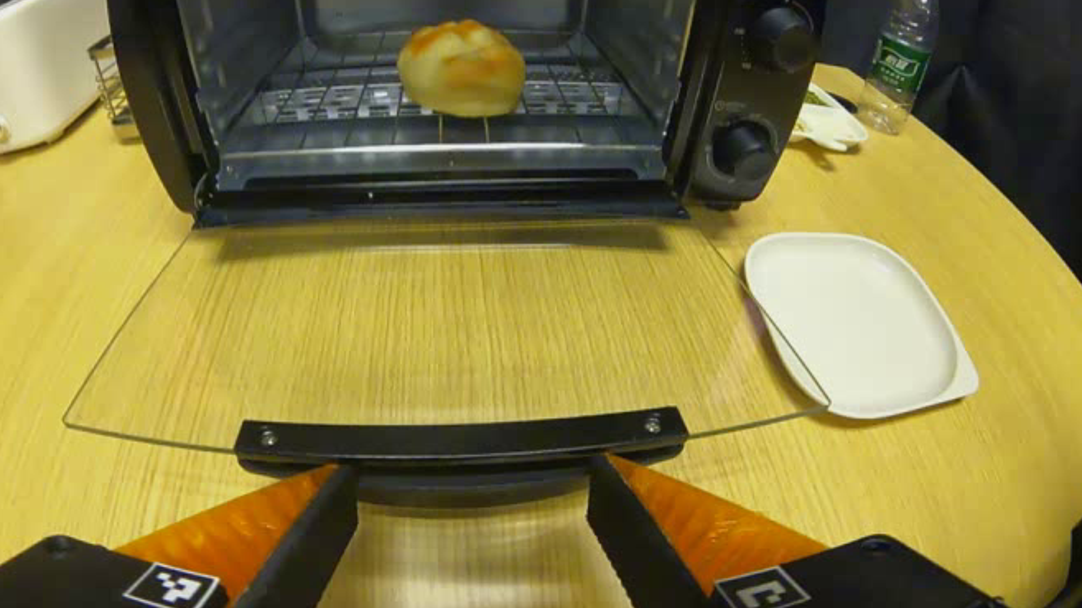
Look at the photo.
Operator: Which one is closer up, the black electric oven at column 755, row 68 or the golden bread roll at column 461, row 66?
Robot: Closer: the black electric oven
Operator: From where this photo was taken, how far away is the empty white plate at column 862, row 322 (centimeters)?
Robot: It's 22.3 centimeters away.
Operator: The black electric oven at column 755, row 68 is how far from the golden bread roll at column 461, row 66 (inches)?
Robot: Estimated: 5.5 inches.
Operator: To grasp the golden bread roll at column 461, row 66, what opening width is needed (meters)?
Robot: Just about 0.065 meters.
